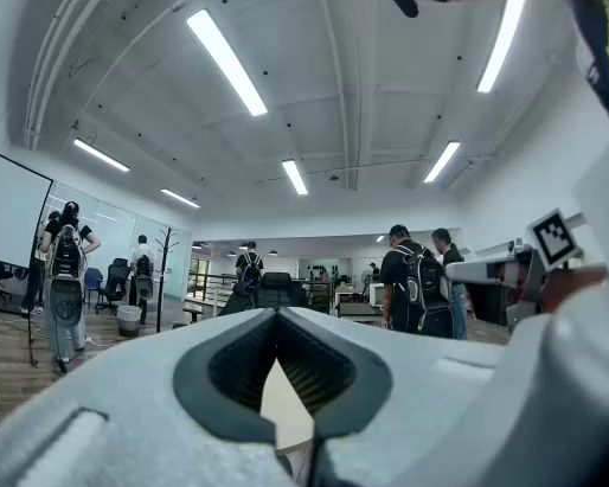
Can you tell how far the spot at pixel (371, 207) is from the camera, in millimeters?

Approximately 4480 millimeters

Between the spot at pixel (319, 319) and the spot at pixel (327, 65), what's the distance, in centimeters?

Approximately 279.4 centimeters

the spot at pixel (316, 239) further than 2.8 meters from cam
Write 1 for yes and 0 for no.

1

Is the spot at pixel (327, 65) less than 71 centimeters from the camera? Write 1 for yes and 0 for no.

0

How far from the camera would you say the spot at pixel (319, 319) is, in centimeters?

Approximately 9.7 centimeters

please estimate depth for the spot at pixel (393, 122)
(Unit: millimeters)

Approximately 2509 millimeters

